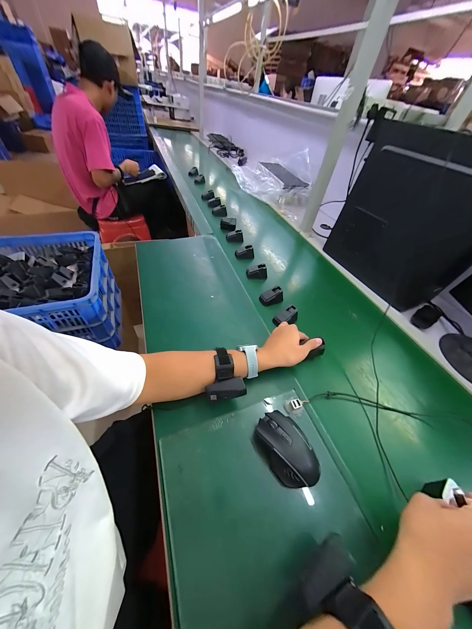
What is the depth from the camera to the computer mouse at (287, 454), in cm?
34.8
